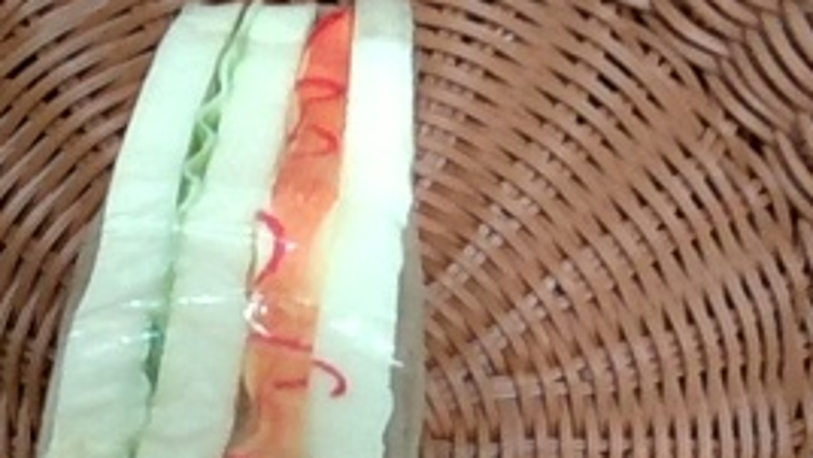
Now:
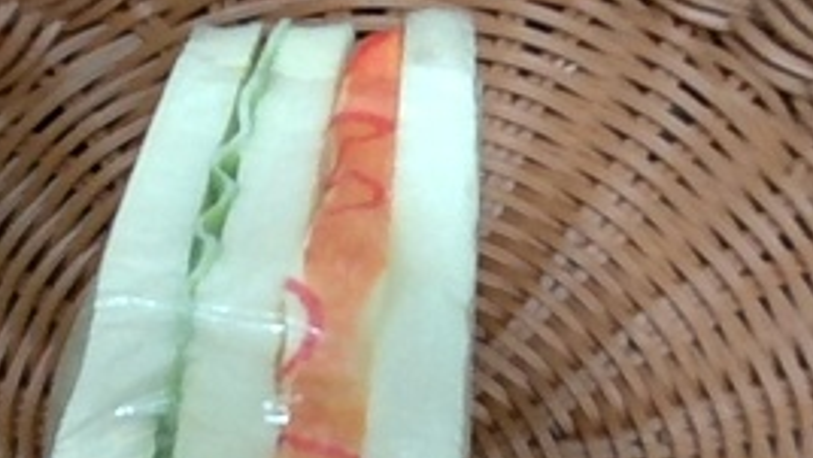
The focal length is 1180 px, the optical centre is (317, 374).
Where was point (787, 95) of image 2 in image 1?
[699, 70]
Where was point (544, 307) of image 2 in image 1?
[480, 253]
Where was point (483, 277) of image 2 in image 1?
[425, 223]
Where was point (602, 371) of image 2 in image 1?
[531, 313]
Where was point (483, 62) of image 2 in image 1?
[430, 29]
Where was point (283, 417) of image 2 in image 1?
[255, 313]
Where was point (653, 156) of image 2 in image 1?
[581, 119]
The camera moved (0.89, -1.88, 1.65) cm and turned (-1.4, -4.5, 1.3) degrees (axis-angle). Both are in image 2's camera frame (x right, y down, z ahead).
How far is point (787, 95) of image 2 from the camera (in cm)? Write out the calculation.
In image 1: (699, 70)
Lens distortion: small
Corrected for the turn = (699, 70) rotated by (1.4, 4.5, -1.3) degrees = (800, 20)
Disparity in y = 20 - 95 = -75 px
Pixels from centre = 20 - 374 = -354 px
Depth = (focal length · move down - pixels from centre · move ahead) / disparity = (1180 · (-1.88) - (-354) · 1.65) / (-75) = (-2218.4 - (-584.1)) / (-75) = -1634.3 / (-75) = 21.8 cm
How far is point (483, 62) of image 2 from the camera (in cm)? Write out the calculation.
In image 1: (430, 29)
Lens distortion: small
Corrected for the turn = (430, 29) rotated by (1.4, 4.5, -1.3) degrees = (517, -10)
Disparity in y = -10 - 62 = -72 px
Pixels from centre = -10 - 374 = -384 px
Depth = (focal length · move down - pixels from centre · move ahead) / disparity = (1180 · (-1.88) - (-384) · 1.65) / (-72) = (-2218.4 - (-633.6)) / (-72) = -1584.8 / (-72) = 22.0 cm
